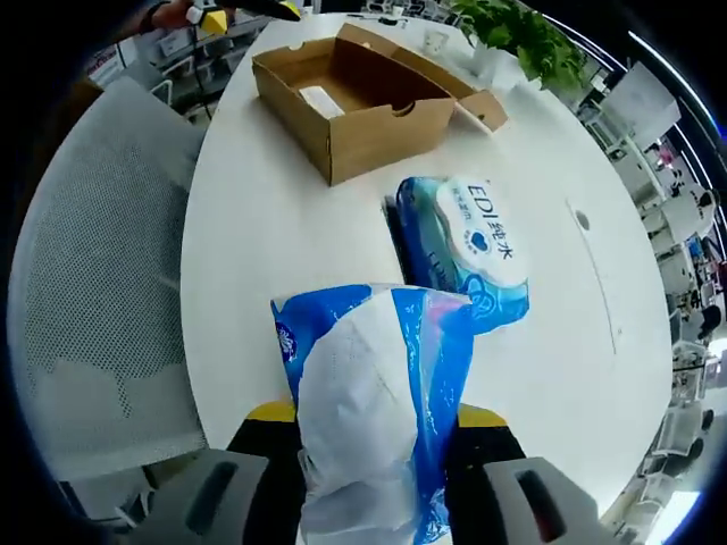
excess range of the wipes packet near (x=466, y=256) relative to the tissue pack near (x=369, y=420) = 3.6 in
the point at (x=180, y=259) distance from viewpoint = 7.9 in
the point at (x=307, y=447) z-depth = 2.5 in
